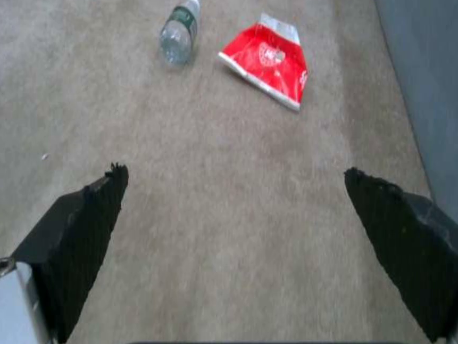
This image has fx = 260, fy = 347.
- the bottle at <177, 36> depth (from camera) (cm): 43.8
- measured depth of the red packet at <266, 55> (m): 0.466
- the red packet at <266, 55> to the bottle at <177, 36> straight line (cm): 16.0
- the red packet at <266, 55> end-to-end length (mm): 141
